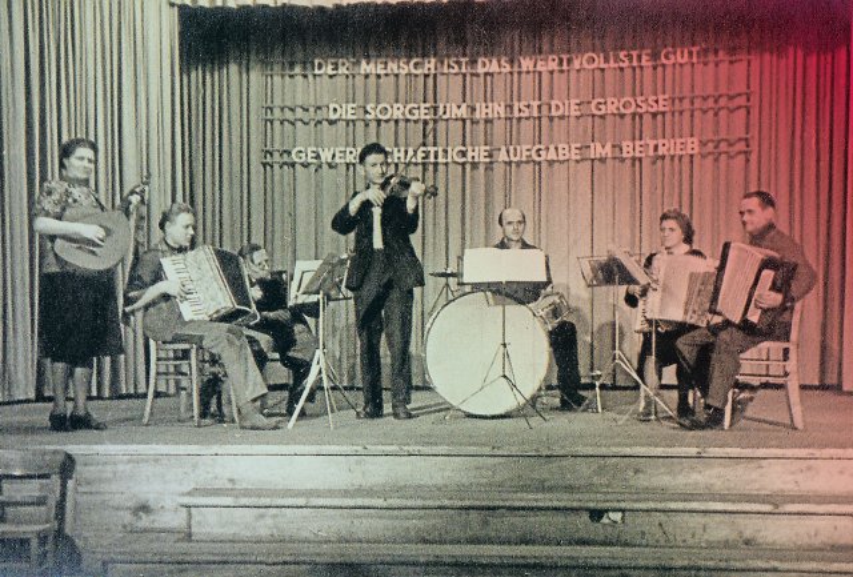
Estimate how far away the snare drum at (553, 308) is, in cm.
668.8
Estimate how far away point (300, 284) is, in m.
6.215
